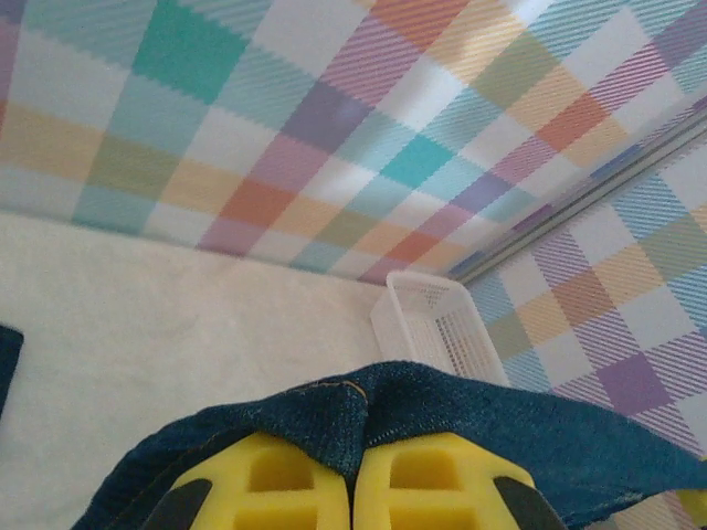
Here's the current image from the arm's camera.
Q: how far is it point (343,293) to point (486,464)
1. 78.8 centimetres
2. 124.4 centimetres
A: 1
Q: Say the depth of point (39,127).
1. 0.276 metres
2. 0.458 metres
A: 2
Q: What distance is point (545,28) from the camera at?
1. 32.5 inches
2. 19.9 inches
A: 2
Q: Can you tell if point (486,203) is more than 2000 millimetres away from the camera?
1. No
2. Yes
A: 1
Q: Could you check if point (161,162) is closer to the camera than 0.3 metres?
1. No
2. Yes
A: 1
